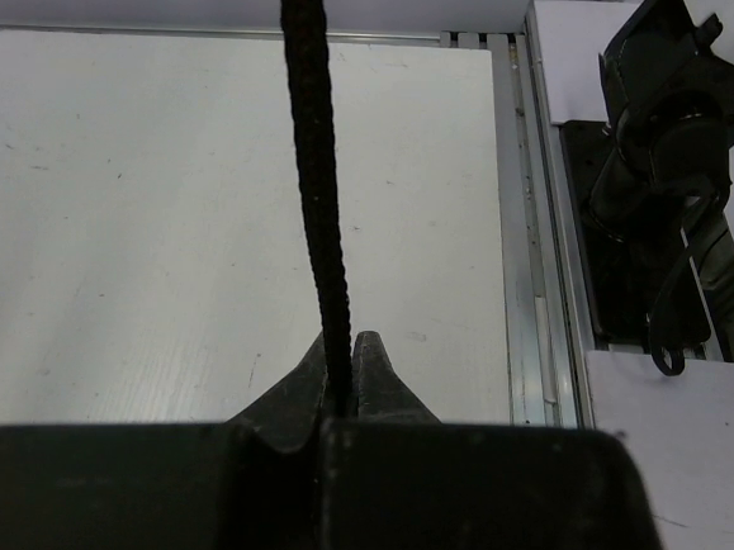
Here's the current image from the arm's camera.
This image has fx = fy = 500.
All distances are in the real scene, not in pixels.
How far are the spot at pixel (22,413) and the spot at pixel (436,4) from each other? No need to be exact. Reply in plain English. My estimate is 51cm.
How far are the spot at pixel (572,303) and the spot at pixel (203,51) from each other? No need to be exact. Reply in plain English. My estimate is 41cm.
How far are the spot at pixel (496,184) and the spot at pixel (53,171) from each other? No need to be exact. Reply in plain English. My estimate is 35cm.
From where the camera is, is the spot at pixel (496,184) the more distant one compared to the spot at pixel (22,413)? yes
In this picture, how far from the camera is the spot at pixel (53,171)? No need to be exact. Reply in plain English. Looks like 40cm.
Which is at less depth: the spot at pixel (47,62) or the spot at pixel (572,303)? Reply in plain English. Pretty sure it's the spot at pixel (572,303).
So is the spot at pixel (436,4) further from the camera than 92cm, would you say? no
